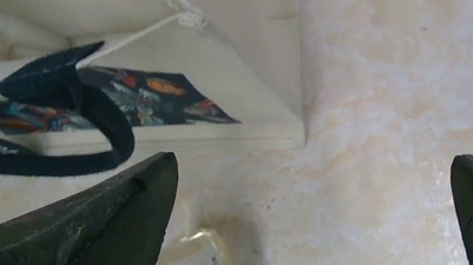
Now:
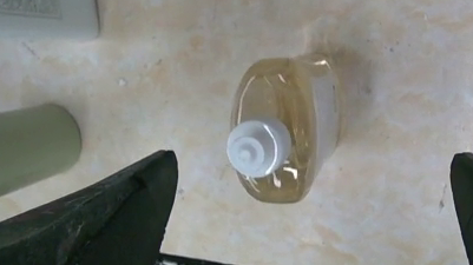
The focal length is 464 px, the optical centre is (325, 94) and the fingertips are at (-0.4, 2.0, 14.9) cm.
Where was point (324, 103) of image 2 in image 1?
out of view
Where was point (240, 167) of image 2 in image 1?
out of view
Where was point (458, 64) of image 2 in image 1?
[331, 206]
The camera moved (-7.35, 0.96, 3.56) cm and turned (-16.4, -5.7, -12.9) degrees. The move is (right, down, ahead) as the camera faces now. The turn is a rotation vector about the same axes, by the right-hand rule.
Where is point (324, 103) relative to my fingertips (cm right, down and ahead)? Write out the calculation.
Same point in image 1: out of view, so can't triangulate
Depth ≈ 31.5 cm
Right of the camera = (x - centre x) × depth / focal length = (324 - 325) × 31.5 / 464 = -0.1 cm
Down from the camera = (y - centre y) × depth / focal length = (103 - 94) × 31.5 / 464 = 0.6 cm
Offset = (right, down, depth) - fingertips = (-0.1, 0.6, 31.5) - (-0.4, 2.0, 14.9) = (0.3, -1.4, 16.6) cm
Between the fingers? no
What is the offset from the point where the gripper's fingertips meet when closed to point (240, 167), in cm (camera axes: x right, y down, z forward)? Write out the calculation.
Same point in image 1: out of view, so can't triangulate
Depth ≈ 23.3 cm
Right of the camera = (x - centre x) × depth / focal length = (240 - 325) × 23.3 / 464 = -4.3 cm
Down from the camera = (y - centre y) × depth / focal length = (167 - 94) × 23.3 / 464 = 3.7 cm
Offset = (right, down, depth) - fingertips = (-4.3, 3.7, 23.3) - (-0.4, 2.0, 14.9) = (-3.9, 1.7, 8.4) cm
Between the fingers? no
